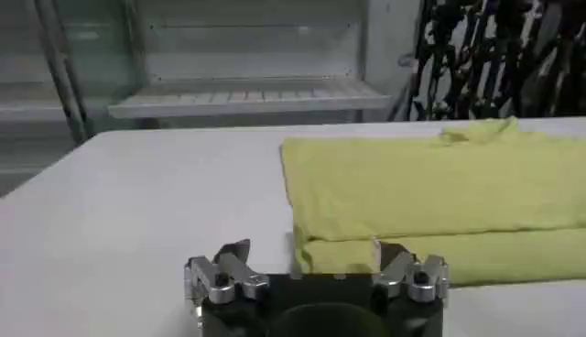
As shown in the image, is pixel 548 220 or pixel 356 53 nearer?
pixel 548 220

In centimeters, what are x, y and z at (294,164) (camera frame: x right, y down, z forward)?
(0.4, -0.6, 42.2)

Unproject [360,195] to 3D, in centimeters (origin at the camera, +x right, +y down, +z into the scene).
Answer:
(8.1, 3.2, 35.6)

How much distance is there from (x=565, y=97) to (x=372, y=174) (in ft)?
4.282

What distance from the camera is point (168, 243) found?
0.984 ft

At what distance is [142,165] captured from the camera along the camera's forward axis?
17.93 inches

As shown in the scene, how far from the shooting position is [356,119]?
1331mm

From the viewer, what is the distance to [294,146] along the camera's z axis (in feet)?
1.536

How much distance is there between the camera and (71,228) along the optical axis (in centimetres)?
32.2

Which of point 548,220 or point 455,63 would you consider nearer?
point 548,220

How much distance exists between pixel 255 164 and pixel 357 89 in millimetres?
733

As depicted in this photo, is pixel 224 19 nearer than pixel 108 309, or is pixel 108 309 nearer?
pixel 108 309

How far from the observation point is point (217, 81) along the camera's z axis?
3.984ft

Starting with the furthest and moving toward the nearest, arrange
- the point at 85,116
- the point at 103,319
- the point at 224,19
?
the point at 224,19, the point at 85,116, the point at 103,319

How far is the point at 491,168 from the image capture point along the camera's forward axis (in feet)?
1.320

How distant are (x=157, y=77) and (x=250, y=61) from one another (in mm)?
387

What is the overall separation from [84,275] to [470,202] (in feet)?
1.295

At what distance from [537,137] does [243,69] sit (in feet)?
3.409

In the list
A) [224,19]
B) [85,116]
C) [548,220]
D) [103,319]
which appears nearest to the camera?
[103,319]

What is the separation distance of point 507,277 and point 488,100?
1.175m

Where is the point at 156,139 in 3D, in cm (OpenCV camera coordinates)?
(-24.4, -5.3, 54.4)

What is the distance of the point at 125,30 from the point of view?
1.117m

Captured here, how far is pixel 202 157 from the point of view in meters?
0.478
